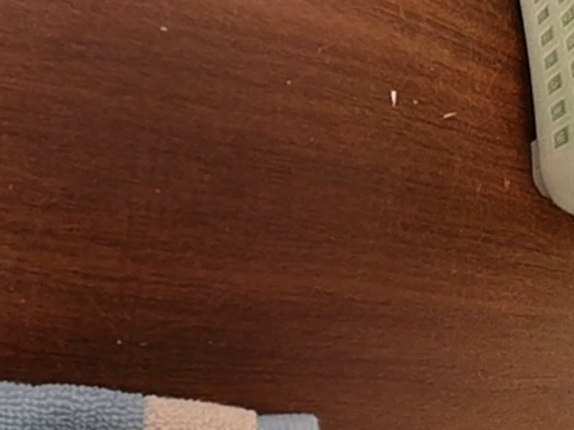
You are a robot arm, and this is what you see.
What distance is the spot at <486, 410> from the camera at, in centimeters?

Roughly 14.8 centimeters.

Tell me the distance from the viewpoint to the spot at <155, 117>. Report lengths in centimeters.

Roughly 11.9 centimeters from the viewpoint.

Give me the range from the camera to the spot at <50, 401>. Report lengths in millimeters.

Roughly 91 millimeters.

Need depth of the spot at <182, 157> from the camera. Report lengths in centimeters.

Approximately 12.0 centimeters.

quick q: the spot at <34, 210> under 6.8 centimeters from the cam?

no

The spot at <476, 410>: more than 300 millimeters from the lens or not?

no

